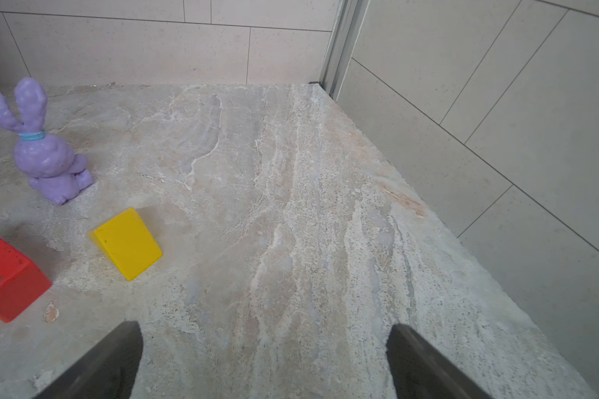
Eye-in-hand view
For the fingertips to be even with the yellow block, the arm must advance 8.8 cm.
The left/right gap between the gripper fingers and the yellow block measures 10.7 cm left.
